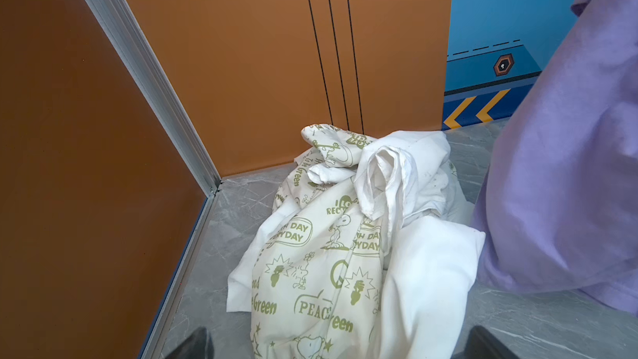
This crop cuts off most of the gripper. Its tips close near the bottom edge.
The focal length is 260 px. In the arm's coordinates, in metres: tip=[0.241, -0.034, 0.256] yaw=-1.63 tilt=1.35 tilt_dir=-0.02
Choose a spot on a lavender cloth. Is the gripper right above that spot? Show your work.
Lavender cloth: at (600, 207)
Going straight down, the gripper lands: below the image
Offset right in the image ≈ 0.206 m
Offset up in the image ≈ 0.118 m
Image right, in the arm's axes = (cos(yaw), sin(yaw)) = (cos(-1.63), sin(-1.63)) = (-0.059, -0.998)
Image up, in the arm's axes = (-sin(yaw), cos(yaw)) = (0.998, -0.059)
Move = offset right × image right + offset up × image up = 0.206 × (-0.059, -0.998) + 0.118 × (0.998, -0.059) = (0.106, -0.213) m
Target = tip + move = (0.241, -0.034) + (0.106, -0.213) = (0.347, -0.247) m
Length of the move = √(0.106² + (-0.213)²) = 0.238 m
Lined up (within 0.02 m)? 0.238 ≥ 0.02, so no
